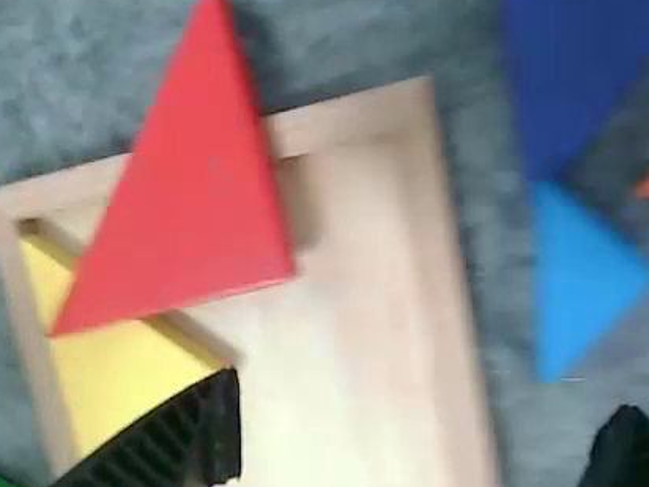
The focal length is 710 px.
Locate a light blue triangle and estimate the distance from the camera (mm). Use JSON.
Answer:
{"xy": [577, 273], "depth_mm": 156}

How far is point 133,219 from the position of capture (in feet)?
0.600

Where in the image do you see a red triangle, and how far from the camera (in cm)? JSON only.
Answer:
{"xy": [188, 189], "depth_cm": 17.7}

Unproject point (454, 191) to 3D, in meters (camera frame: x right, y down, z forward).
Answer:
(0.031, -0.012, 0.170)

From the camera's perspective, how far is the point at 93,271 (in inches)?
7.41

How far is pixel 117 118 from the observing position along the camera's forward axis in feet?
0.616

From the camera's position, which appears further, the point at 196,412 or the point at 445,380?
the point at 445,380

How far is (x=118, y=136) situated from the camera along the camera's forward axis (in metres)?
0.188

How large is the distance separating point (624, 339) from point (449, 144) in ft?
0.199

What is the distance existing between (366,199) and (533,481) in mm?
82

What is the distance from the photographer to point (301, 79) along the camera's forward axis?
0.571 ft

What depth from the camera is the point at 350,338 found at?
0.180m

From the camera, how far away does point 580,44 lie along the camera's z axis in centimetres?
15.1

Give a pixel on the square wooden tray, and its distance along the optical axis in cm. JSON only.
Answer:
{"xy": [410, 379], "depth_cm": 17.7}

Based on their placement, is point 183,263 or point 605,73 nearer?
point 605,73

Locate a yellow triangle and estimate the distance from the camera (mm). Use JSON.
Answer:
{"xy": [104, 368], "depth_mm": 194}

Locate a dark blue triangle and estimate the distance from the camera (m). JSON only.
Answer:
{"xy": [616, 29], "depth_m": 0.149}

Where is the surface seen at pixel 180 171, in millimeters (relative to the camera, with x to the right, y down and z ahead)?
(-36, -18, 177)

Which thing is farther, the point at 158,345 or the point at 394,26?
the point at 158,345

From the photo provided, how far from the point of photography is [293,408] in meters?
0.187

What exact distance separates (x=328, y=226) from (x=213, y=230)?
0.029 metres
